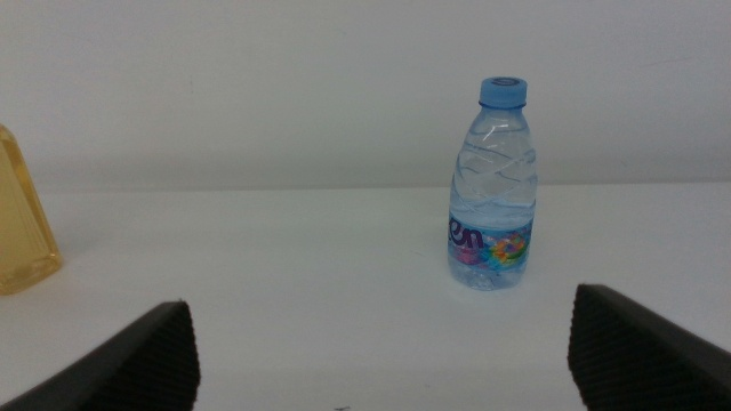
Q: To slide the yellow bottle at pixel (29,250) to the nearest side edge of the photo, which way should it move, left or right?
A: left
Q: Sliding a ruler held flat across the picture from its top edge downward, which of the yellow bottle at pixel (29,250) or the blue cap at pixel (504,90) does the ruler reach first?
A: the blue cap
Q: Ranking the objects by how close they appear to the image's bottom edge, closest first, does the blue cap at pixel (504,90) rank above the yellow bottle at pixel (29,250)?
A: no
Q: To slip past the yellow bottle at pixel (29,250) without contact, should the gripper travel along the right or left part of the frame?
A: right
